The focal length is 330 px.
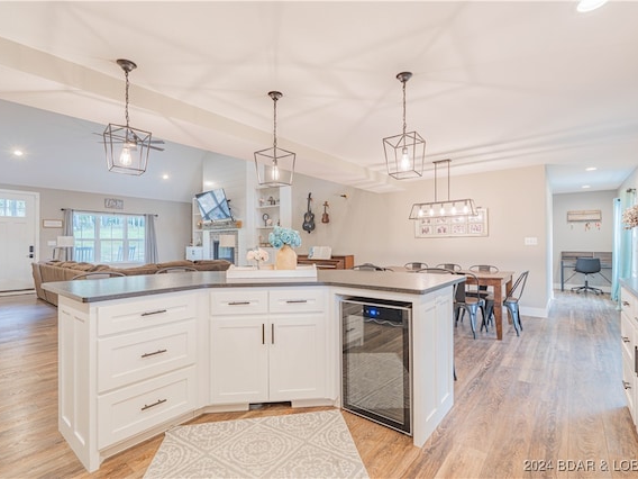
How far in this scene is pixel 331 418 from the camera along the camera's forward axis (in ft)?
7.23

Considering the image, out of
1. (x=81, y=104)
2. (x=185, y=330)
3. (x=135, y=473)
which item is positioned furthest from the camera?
(x=81, y=104)

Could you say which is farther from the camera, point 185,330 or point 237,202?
point 237,202

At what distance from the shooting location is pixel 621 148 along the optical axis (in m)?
4.30

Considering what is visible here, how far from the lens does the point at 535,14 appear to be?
1831 millimetres

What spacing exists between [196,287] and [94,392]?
75cm

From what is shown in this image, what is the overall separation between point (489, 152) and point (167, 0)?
420cm

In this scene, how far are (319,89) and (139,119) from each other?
162cm

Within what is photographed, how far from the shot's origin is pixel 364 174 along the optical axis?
562cm

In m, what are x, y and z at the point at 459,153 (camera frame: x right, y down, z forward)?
(1.98, -1.21, 4.62)

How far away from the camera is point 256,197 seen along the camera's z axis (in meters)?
8.90

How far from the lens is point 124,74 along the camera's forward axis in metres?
2.55

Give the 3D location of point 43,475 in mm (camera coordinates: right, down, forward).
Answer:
(-1415, 1208, 1725)

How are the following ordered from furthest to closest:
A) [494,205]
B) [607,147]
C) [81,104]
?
[494,205] → [607,147] → [81,104]

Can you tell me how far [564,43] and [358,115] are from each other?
5.63ft

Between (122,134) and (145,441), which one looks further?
(122,134)

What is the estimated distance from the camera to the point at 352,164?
5.36 metres

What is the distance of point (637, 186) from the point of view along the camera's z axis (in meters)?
5.23

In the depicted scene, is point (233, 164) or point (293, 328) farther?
point (233, 164)

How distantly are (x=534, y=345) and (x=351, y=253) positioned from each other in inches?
167

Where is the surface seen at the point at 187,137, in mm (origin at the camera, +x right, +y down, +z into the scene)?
(-1363, -1051, 3450)

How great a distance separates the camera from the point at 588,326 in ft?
15.0

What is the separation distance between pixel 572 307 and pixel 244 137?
6300 mm
